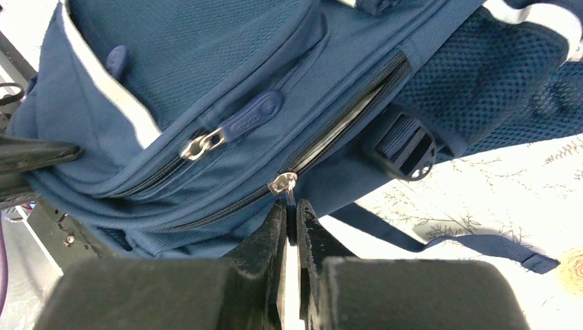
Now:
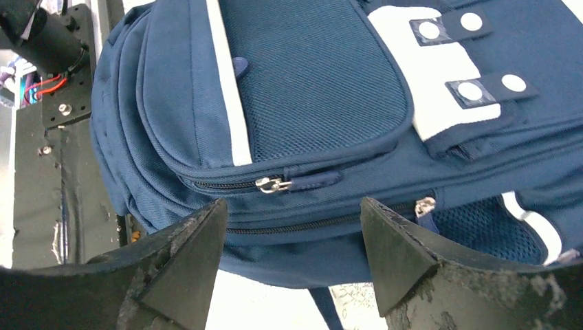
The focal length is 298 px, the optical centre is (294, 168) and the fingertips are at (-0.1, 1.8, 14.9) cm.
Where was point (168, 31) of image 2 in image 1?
[56, 76]
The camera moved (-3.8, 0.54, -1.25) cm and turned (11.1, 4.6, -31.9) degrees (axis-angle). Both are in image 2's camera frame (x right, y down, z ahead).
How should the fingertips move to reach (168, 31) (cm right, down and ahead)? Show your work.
Match in image 1: (56, 76)
Lens distortion: small
With the camera's turn undone = (56, 76) rotated by (-11.1, -4.6, 31.9) degrees = (106, 16)
Parallax in x = 106 - 168 = -62 px
Pixels from centre = 106 - 294 = -188 px
Depth = (focal length * move right - pixels from centre * move ahead) / parallax = (298 * (-3.8) - (-188) * (-1.25)) / (-62) = (-1132.4 - 235) / (-62) = -1367.4 / (-62) = 22.1 cm
Right of the camera = (x - centre x) * depth / focal length = (168 - 294) * 22.1 / 298 = -9.3 cm
Down from the camera = (y - centre y) * depth / focal length = (31 - 168) * 22.1 / 298 = -10.2 cm
Offset = (right, down, depth) - fingertips = (-9.3, -10.2, 22.1) - (-0.1, 1.8, 14.9) = (-9.2, -12.0, 7.2) cm
Between the fingers? no
